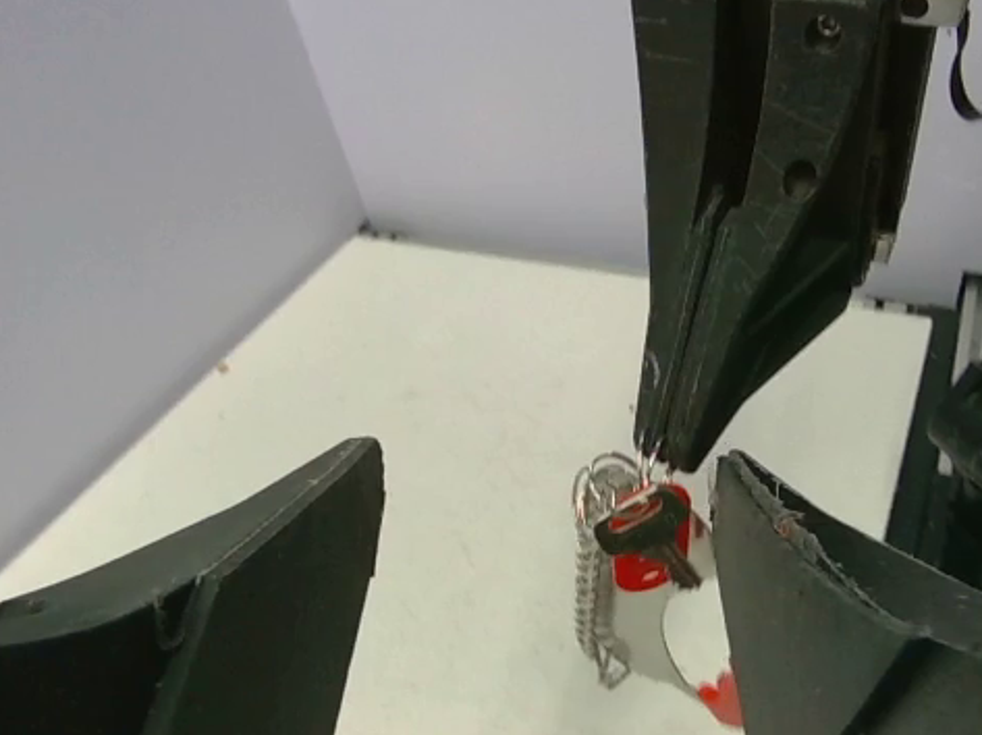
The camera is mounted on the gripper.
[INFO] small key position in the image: 642,526
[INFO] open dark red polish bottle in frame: 0.
